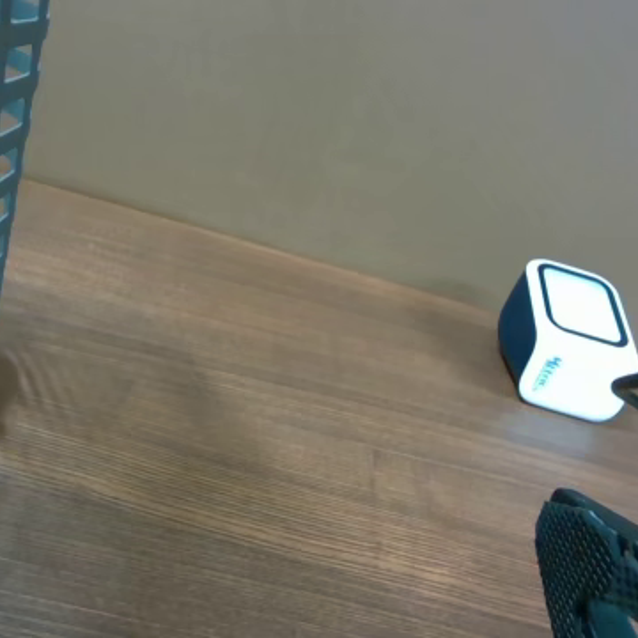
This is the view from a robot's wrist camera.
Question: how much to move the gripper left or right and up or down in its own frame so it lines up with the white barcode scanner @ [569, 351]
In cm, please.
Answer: The gripper should go 25.6 cm to the right and 15.0 cm down.

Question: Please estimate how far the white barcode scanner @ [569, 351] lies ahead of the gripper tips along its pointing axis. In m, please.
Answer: It's 0.328 m.

